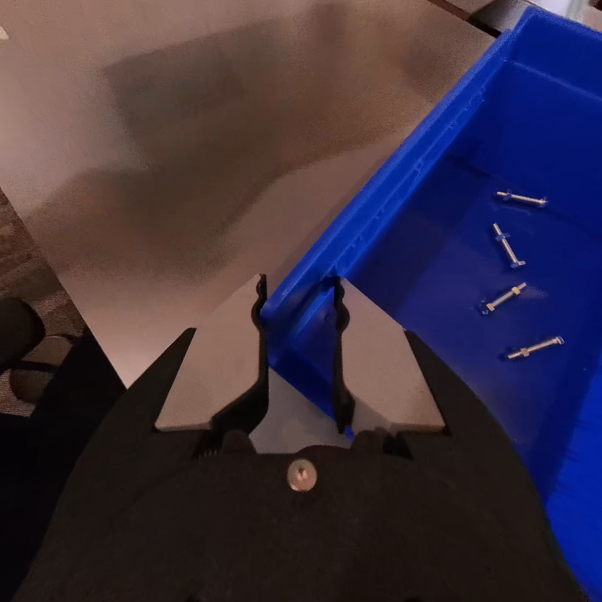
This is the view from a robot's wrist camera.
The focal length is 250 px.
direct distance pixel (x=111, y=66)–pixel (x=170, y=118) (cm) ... 11.9
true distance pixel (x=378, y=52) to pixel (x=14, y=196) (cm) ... 43.4
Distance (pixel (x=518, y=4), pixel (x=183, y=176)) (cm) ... 54.0
